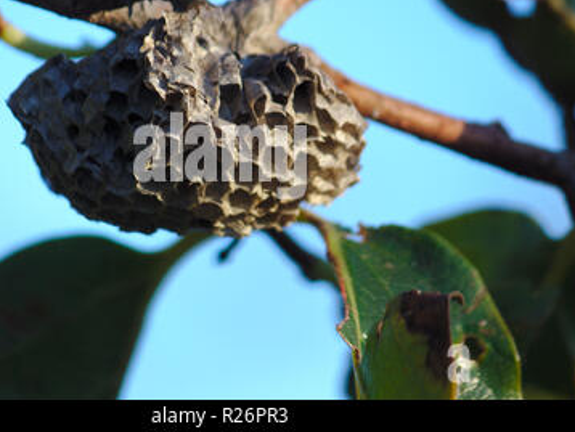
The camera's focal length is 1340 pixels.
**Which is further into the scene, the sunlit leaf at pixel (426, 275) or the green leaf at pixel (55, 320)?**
The green leaf is further.

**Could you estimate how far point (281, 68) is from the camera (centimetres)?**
Around 24.6 cm.

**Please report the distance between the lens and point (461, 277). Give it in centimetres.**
About 27.2 cm.

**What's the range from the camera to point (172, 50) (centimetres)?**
Point (172, 50) sits about 23.7 cm away.

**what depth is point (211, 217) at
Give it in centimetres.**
Somewhere near 24.9 cm.

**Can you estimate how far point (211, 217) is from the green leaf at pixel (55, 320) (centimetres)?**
Roughly 8.7 cm in a straight line.

